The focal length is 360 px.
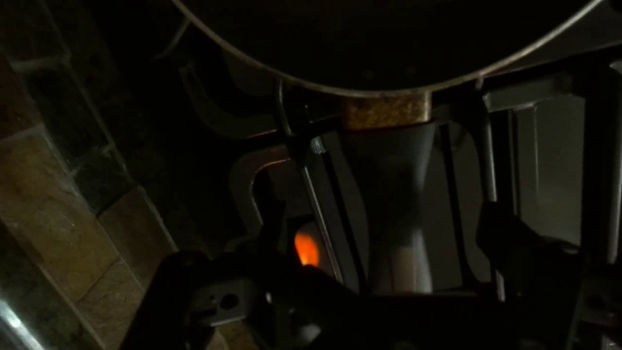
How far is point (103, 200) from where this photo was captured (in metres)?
0.25

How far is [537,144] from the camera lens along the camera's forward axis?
8.87 inches

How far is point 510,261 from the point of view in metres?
0.13

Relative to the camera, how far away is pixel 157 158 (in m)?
0.27

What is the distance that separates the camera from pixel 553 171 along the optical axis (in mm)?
233

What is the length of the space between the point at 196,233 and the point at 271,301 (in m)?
0.22

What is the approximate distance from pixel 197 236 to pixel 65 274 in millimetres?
101

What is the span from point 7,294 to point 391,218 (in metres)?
0.20

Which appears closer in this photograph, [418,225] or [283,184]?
[418,225]

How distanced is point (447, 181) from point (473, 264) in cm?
7.7

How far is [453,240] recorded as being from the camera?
264mm

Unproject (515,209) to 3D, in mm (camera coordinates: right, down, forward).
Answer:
(137, 22, 243)

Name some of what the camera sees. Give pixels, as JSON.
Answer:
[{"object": "pan", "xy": [388, 48]}]

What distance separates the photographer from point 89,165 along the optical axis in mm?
244

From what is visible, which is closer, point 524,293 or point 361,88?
point 524,293

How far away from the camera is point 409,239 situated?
0.17 meters

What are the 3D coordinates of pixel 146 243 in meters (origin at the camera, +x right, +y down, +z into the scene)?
(-0.132, 0.052, 0.279)

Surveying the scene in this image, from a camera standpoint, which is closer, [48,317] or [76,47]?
[48,317]
